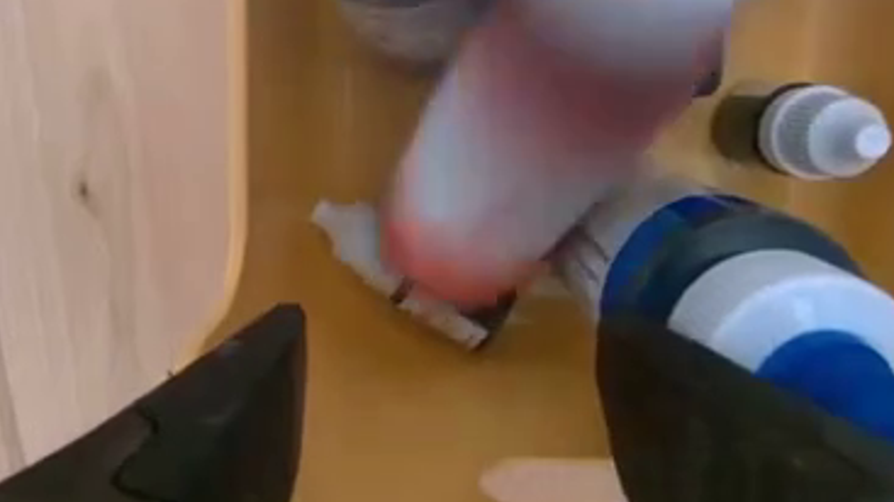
If the photo is trimmed a little at a time from the top, which of the blue bottle seen at (780, 320) or the small dark dropper bottle seen at (809, 132) gets cut off first? the small dark dropper bottle
Measuring the gap starting at the small dark dropper bottle seen at (809, 132) and ending at the gripper, which direction would the ruler point, from the camera's view, right or left? left
Suppose the robot wants the blue bottle seen at (780, 320) to leave its view as fast as possible. Should it rotate the camera left or right? left
